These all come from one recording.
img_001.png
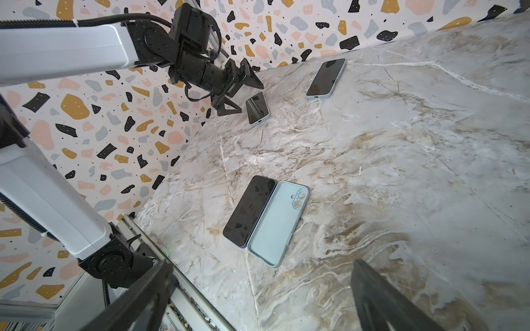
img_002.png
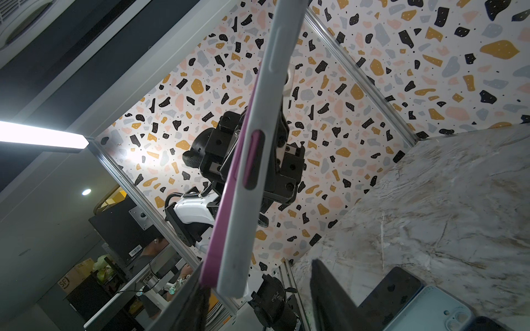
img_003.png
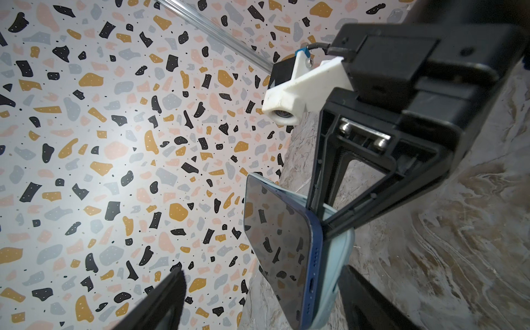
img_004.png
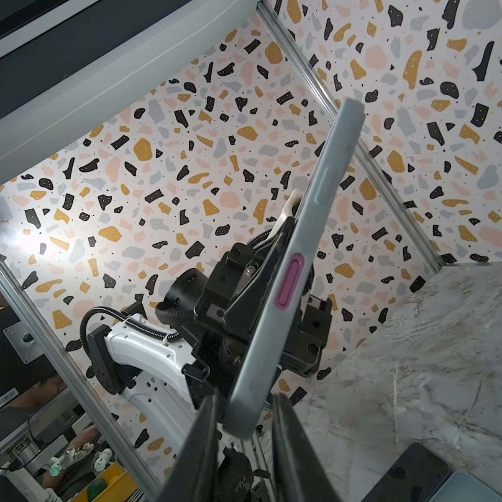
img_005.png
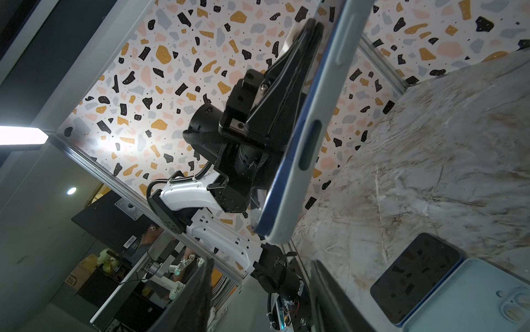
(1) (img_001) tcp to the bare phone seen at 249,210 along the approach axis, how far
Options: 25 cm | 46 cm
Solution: 25 cm
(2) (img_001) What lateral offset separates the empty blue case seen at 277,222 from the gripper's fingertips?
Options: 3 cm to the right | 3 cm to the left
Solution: 3 cm to the right
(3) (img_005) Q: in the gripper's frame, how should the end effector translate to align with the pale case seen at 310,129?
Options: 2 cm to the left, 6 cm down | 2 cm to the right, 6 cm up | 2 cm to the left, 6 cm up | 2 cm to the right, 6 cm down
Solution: 2 cm to the right, 6 cm up
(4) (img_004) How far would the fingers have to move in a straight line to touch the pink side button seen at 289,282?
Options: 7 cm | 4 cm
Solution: 4 cm
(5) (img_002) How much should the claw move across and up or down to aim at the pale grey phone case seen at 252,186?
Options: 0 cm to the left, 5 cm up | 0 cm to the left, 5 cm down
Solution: 0 cm to the left, 5 cm up
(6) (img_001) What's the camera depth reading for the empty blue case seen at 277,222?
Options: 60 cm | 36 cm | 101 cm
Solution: 36 cm
